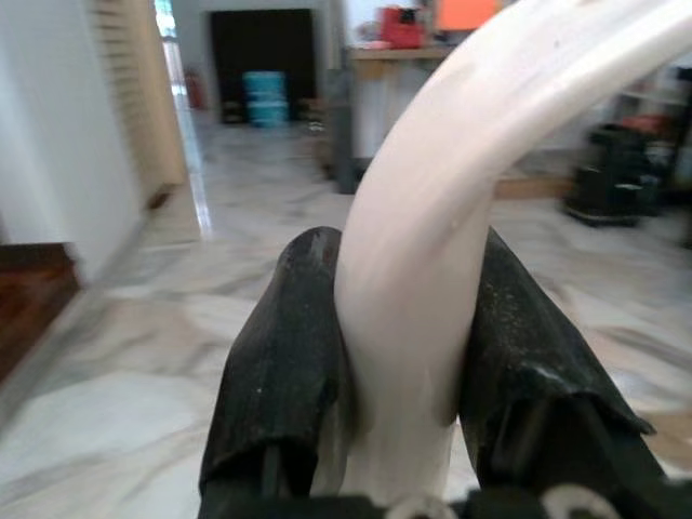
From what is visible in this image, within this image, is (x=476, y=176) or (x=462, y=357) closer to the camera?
(x=462, y=357)

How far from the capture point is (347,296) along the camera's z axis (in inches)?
2.57

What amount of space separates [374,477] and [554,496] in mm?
44

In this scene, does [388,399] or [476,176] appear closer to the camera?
[388,399]

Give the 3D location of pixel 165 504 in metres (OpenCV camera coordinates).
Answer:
(-0.340, 0.475, 0.829)

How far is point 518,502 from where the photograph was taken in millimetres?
80

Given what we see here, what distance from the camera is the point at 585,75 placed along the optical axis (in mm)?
83

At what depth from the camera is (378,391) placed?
6.8cm

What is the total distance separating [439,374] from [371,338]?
12mm

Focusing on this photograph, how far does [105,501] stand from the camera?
0.833m

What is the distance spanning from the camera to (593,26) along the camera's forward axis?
8.1 centimetres

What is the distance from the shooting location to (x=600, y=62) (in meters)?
0.081

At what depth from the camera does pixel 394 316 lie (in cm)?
6.3

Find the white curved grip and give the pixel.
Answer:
(433, 260)

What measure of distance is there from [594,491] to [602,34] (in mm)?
88

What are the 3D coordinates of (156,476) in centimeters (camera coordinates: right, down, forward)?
(-37.8, 44.4, 87.3)
